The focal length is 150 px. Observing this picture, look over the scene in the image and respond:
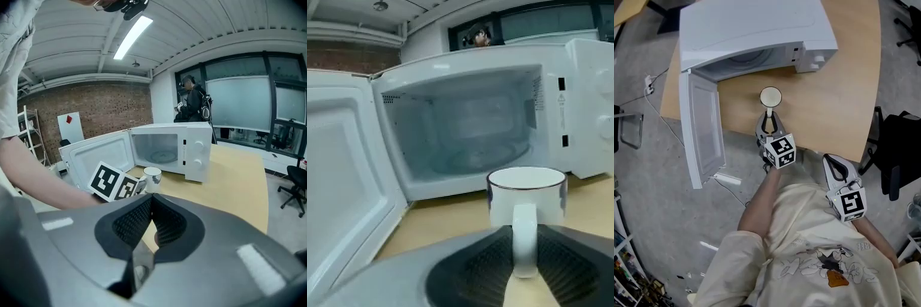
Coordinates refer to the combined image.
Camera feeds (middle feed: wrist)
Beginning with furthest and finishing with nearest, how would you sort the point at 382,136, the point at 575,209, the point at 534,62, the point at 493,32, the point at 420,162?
1. the point at 493,32
2. the point at 420,162
3. the point at 382,136
4. the point at 534,62
5. the point at 575,209

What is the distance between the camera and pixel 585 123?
18.9cm

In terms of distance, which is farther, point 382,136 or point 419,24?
point 419,24

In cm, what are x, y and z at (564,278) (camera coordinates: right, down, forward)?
(5.3, 7.5, 6.0)

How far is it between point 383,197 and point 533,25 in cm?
292.0

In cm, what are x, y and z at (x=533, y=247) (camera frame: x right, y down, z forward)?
(4.6, 6.8, 8.8)

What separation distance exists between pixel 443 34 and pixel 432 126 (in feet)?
9.622

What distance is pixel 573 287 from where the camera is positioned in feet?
0.166

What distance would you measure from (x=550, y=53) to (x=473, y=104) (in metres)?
0.330

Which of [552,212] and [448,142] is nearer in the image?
[552,212]

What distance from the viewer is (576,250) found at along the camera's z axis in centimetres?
5.3

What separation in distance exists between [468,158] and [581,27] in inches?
110.48

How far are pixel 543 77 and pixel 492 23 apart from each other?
2.911 m

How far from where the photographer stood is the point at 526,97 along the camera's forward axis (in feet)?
1.157

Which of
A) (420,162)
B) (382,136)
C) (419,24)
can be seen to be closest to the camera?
(382,136)

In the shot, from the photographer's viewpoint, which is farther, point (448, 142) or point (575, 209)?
point (448, 142)

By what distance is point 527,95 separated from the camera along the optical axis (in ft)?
1.105

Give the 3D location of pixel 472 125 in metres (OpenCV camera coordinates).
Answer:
(0.037, -0.095, 0.525)

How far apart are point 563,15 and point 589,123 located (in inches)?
110.84

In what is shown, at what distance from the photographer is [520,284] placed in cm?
11.6

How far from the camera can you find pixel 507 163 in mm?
299

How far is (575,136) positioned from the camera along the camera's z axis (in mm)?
209

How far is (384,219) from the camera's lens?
0.243 m
